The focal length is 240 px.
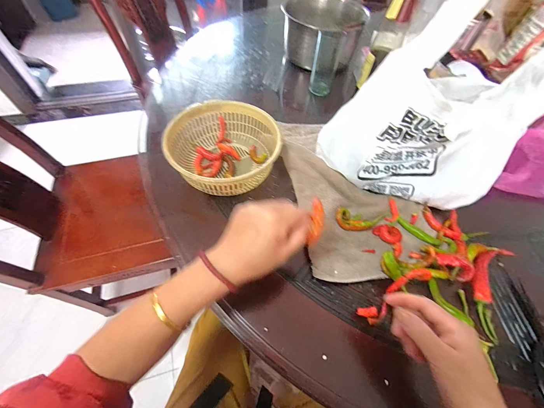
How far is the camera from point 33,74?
191.6 cm

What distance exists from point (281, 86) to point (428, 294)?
570mm

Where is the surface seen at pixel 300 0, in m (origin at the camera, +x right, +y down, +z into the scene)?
(0.078, -0.560, 0.667)

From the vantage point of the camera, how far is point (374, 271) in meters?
0.36

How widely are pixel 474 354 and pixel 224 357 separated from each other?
411mm

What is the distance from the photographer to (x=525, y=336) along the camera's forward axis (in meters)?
0.33

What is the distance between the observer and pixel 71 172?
0.87 metres

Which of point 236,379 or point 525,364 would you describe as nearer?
point 525,364

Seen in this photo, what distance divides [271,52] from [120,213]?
0.75 metres

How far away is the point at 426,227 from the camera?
15.93 inches

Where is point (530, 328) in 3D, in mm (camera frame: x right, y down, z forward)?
(358, 172, 336)

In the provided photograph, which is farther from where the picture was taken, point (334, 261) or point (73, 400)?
point (334, 261)

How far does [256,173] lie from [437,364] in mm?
308

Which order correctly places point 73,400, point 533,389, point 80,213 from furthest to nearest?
point 80,213, point 533,389, point 73,400

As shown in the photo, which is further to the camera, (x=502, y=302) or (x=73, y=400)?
(x=502, y=302)

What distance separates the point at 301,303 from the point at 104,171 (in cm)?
84.8

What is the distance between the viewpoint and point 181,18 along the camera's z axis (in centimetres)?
139.2

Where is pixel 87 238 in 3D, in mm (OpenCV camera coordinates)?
(-539, 102, 710)

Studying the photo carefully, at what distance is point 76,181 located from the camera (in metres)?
0.85

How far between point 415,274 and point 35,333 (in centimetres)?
149.9

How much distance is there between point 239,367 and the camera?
1.606 feet

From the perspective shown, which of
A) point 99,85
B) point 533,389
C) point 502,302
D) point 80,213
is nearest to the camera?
point 533,389

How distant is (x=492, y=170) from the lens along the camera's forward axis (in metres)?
0.39
